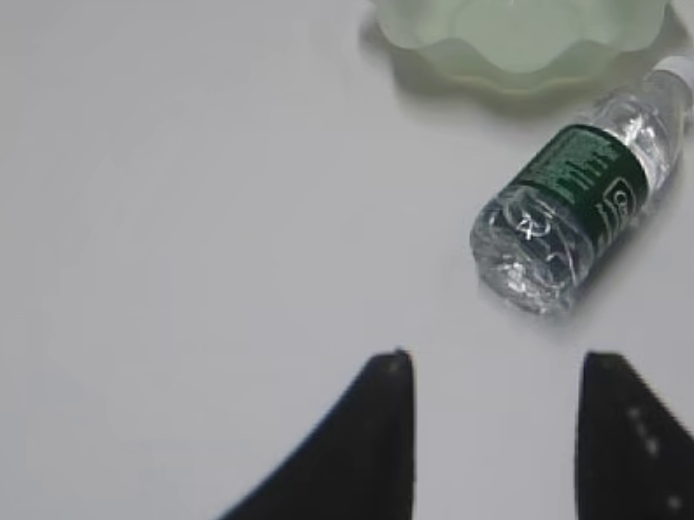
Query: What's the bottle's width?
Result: About 6.3 centimeters
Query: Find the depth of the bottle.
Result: About 41.2 centimeters
